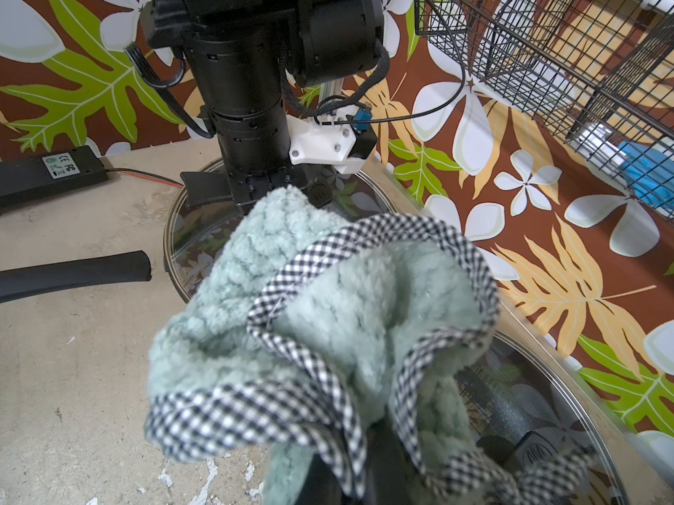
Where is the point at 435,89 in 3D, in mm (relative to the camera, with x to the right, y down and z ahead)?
(181, -278, 508)

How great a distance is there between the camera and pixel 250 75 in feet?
0.583

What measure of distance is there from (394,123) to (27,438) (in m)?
0.687

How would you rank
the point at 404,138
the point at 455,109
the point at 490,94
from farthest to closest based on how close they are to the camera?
1. the point at 404,138
2. the point at 455,109
3. the point at 490,94

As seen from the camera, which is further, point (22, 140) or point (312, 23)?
point (22, 140)

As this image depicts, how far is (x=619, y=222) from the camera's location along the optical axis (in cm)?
36.2

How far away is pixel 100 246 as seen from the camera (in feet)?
1.336

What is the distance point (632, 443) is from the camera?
42.2 centimetres

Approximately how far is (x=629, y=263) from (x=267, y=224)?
0.505 m

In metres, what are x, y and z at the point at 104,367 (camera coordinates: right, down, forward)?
(-0.260, 0.121, 0.331)

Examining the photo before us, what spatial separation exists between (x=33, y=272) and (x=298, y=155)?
0.236 m

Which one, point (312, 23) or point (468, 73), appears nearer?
point (312, 23)

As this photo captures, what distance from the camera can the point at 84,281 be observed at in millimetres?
263

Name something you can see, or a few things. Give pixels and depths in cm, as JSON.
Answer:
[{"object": "cloth", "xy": [310, 314], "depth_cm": 7.9}]

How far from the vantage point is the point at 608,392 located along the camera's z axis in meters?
0.445

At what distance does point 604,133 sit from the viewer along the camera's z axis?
0.255m

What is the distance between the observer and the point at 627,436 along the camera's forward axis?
1.401 feet

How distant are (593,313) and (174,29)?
0.594m
